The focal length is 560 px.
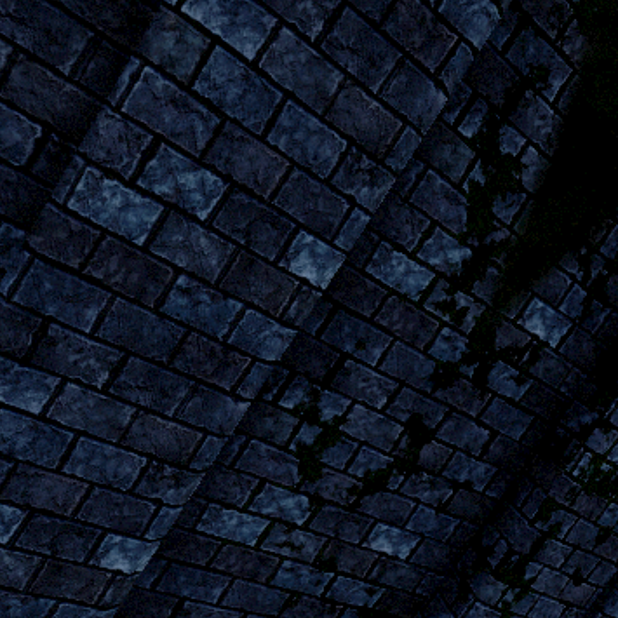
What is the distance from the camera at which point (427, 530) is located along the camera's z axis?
3.33 metres

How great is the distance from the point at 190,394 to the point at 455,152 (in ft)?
5.21

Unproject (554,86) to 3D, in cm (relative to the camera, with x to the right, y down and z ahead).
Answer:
(117, -106, 254)

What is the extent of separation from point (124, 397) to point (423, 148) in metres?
1.65

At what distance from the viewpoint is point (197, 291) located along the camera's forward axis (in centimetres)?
214

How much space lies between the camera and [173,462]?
2.37m

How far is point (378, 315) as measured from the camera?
272 centimetres

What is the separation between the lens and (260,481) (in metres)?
2.88

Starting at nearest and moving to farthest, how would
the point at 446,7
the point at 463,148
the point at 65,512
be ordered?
the point at 446,7 → the point at 65,512 → the point at 463,148

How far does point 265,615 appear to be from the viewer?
321cm

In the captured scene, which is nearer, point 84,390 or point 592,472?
point 84,390

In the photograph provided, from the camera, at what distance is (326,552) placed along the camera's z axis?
317 cm

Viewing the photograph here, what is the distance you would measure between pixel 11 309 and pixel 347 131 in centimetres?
134

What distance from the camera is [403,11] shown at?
1967 mm

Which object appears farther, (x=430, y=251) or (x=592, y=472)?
(x=592, y=472)

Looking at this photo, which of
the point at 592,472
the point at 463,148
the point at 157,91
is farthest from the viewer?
the point at 592,472

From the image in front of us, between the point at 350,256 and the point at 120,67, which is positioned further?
the point at 350,256

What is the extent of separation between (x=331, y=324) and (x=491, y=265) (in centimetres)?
89

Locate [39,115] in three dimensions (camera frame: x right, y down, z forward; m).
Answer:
(-0.96, -0.69, 2.05)

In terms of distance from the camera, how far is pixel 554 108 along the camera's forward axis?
258 cm

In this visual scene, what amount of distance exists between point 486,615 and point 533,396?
1347 millimetres

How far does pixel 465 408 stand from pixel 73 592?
207 cm

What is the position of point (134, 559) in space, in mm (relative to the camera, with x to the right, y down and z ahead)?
(-736, 1072, 2488)
